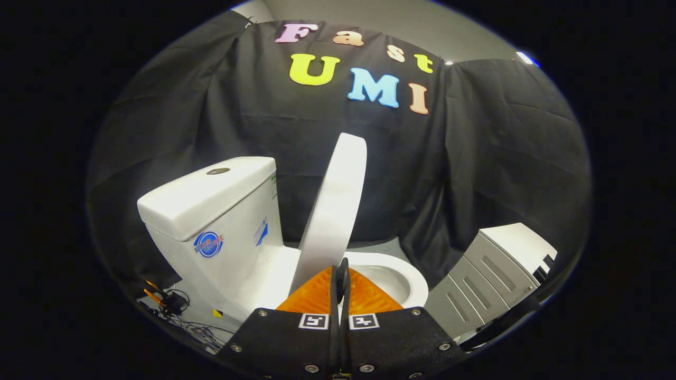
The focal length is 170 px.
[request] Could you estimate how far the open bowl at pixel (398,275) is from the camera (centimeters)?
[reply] 48.1cm
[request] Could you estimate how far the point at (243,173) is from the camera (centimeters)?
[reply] 28.7cm
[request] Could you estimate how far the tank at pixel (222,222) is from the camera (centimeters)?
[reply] 21.7cm
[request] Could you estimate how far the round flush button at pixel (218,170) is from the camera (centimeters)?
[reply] 30.2cm
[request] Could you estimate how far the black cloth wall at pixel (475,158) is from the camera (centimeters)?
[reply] 84.8cm
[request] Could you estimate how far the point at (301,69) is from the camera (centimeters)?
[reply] 77.6cm
